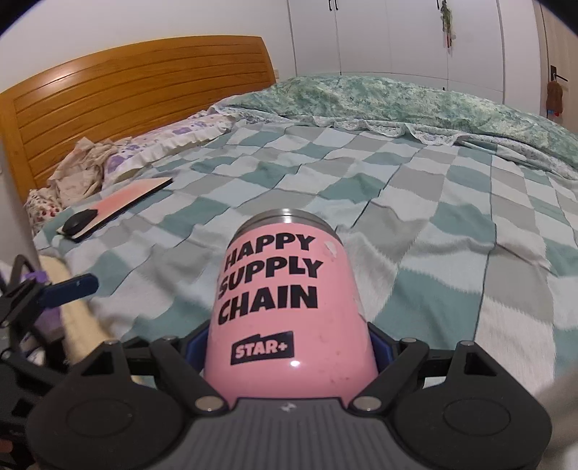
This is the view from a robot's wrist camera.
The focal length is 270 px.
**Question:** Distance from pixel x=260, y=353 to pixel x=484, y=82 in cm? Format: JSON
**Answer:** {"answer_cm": 211.9}

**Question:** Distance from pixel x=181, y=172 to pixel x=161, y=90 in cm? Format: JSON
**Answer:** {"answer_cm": 85.2}

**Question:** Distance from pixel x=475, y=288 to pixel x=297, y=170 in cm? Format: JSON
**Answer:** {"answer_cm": 42.1}

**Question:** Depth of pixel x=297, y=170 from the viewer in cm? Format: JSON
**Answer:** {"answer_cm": 54.4}

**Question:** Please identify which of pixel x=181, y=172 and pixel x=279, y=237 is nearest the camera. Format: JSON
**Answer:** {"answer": "pixel x=279, y=237"}

